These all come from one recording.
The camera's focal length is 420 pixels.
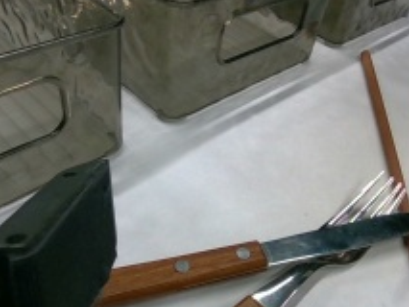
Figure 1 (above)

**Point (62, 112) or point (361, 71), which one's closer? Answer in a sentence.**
In the comparison between point (361, 71) and point (62, 112), the closer to the camera is point (62, 112).

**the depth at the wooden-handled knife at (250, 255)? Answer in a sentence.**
From where the picture was taken, the wooden-handled knife at (250, 255) is about 18.1cm away.

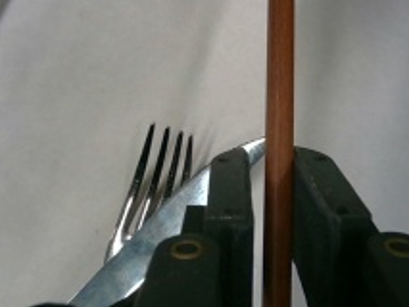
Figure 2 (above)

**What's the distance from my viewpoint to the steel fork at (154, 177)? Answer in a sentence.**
The steel fork at (154, 177) is at a depth of 16.2cm.

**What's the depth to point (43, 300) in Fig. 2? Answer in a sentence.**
Looking through the camera, point (43, 300) in Fig. 2 is about 15.3cm away.

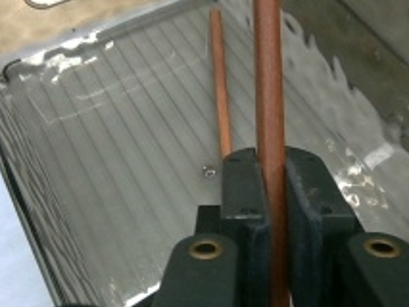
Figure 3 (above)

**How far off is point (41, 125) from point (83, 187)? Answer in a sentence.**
Between point (83, 187) and point (41, 125), the distance is 4.8cm.

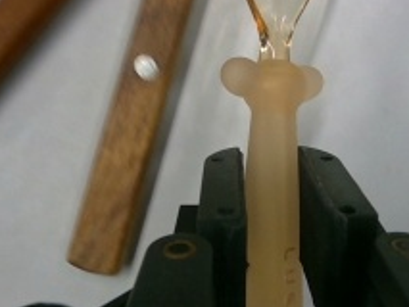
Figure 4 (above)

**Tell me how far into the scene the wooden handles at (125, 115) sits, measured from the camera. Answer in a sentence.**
Measured from the camera, the wooden handles at (125, 115) are 12.0cm away.

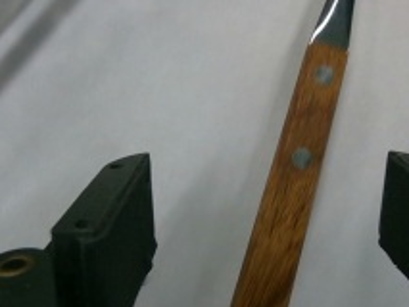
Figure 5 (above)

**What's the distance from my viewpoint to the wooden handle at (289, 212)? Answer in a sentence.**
The depth at the wooden handle at (289, 212) is 12.1cm.

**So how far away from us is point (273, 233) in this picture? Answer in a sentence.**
The z-distance from the camera to point (273, 233) is 12.1cm.

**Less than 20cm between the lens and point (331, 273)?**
Yes.

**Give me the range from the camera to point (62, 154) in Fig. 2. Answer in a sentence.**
The camera sees point (62, 154) in Fig. 2 at a depth of 16.6cm.

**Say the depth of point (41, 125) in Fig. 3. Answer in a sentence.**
The picture puts point (41, 125) in Fig. 3 at a depth of 24.1cm.

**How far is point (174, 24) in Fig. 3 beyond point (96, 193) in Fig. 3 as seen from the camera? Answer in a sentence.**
The depth of point (174, 24) in Fig. 3 exceeds that of point (96, 193) in Fig. 3 by 6.1cm.

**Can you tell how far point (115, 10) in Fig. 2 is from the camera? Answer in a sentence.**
From the lens, point (115, 10) in Fig. 2 is about 18.1cm away.

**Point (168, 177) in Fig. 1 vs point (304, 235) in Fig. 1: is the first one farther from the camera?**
Yes.

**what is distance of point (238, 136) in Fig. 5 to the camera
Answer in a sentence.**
The camera's distance to point (238, 136) in Fig. 5 comes out to 13.5cm.

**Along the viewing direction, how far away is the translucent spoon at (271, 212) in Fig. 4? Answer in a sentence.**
Seen from the camera, the translucent spoon at (271, 212) in Fig. 4 lies at a depth of 8.9cm.

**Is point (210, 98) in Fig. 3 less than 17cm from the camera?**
No.

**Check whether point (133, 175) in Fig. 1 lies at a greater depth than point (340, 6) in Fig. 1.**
No.

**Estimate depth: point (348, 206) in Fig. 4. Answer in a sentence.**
The depth of point (348, 206) in Fig. 4 is 7.4cm.

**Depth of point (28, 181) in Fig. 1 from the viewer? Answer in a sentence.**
The depth at point (28, 181) in Fig. 1 is 19.8cm.

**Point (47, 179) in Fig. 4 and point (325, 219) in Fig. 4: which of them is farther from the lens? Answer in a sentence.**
Between point (325, 219) in Fig. 4 and point (47, 179) in Fig. 4, the one that lies farther from the camera is point (47, 179) in Fig. 4.

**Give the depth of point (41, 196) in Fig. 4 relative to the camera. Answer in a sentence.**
The camera's distance to point (41, 196) in Fig. 4 comes out to 13.2cm.

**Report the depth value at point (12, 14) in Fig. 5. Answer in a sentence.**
The range from the camera to point (12, 14) in Fig. 5 is 14.5cm.

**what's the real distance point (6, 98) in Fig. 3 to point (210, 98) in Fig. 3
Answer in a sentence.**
The direct distance between point (6, 98) in Fig. 3 and point (210, 98) in Fig. 3 works out to 11.0cm.

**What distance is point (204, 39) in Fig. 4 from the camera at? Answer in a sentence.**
Measured from the camera, point (204, 39) in Fig. 4 is 12.7cm away.

